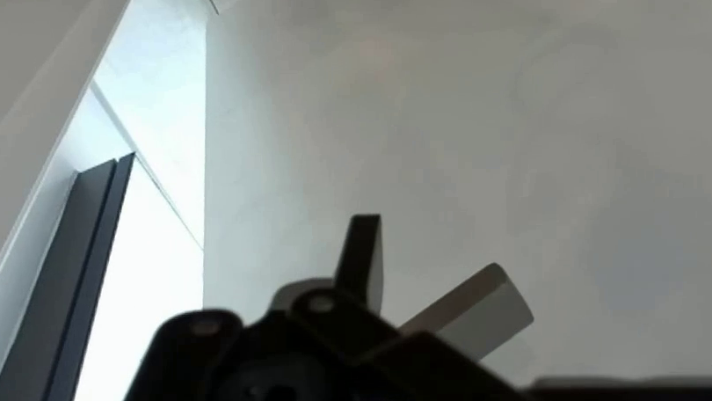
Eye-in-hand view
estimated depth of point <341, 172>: 43.6 centimeters
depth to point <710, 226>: 24.8 centimeters
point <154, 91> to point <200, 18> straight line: 13.3 centimeters
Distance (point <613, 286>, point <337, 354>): 18.4 centimeters
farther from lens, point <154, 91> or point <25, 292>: point <154, 91>
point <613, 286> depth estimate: 25.3 centimeters
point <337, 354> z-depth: 10.3 centimeters
